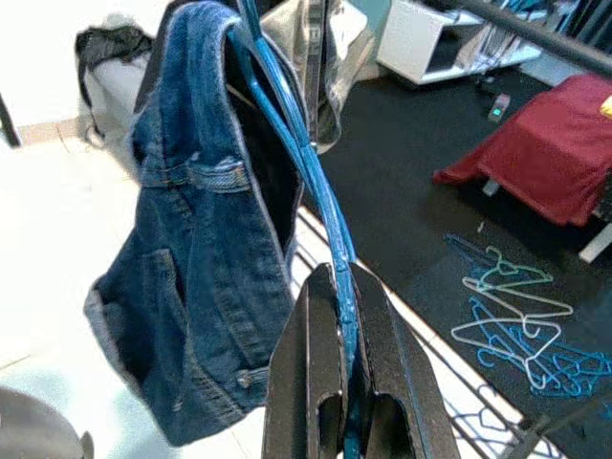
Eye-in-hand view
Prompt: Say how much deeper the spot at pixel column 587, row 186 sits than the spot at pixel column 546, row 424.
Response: about 33.9 cm

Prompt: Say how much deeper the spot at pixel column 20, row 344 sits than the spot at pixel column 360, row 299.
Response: about 88.3 cm

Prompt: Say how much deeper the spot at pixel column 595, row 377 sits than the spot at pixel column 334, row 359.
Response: about 104.4 cm

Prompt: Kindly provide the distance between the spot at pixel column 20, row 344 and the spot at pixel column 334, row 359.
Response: about 117.8 cm

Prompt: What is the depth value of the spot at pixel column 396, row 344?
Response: about 7.4 cm

